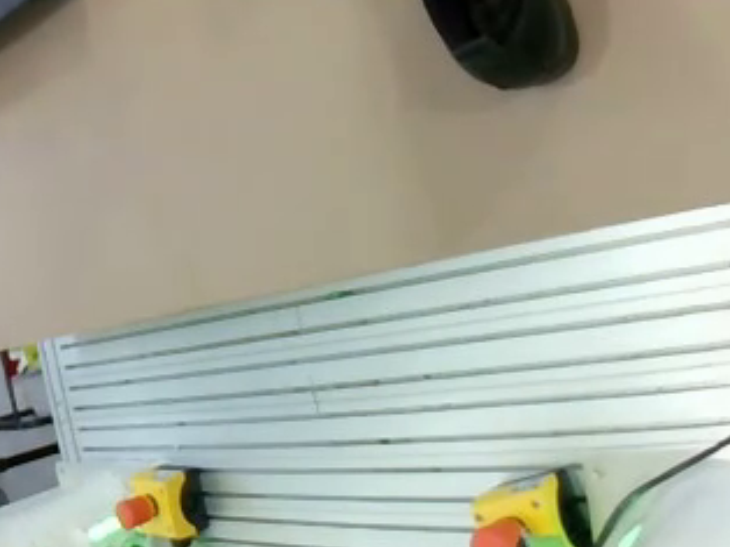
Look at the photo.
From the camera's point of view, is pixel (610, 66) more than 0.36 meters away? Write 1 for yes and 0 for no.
1

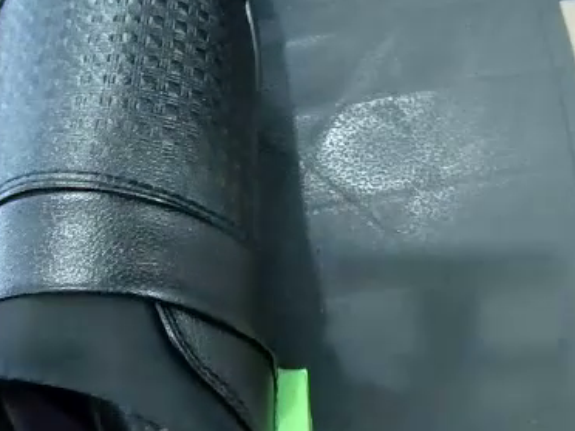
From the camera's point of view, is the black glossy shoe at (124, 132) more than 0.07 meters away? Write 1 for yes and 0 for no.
1

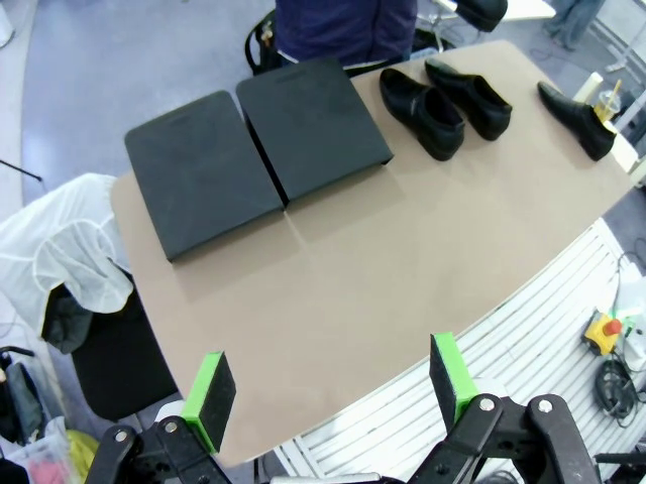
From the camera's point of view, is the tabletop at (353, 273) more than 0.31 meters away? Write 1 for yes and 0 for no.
1

